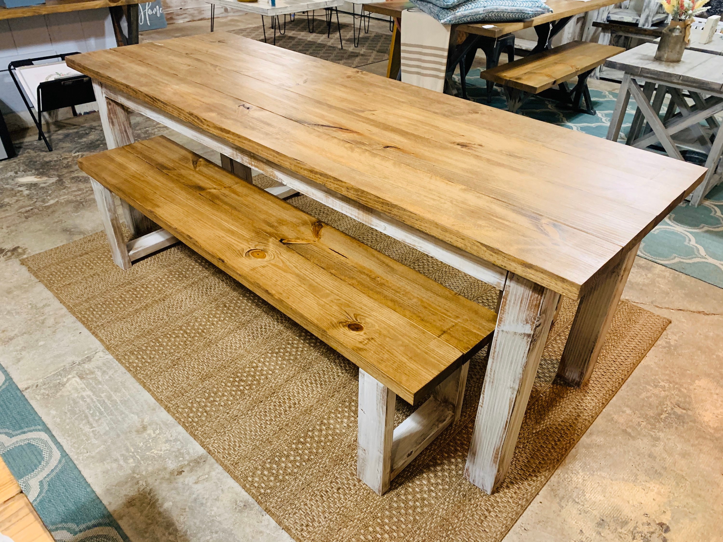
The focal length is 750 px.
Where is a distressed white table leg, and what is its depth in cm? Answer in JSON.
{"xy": [510, 379], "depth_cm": 205.0}
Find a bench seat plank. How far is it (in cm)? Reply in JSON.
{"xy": [304, 267], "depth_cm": 234.6}
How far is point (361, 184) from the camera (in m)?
2.073
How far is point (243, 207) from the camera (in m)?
2.699
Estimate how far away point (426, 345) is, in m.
2.055
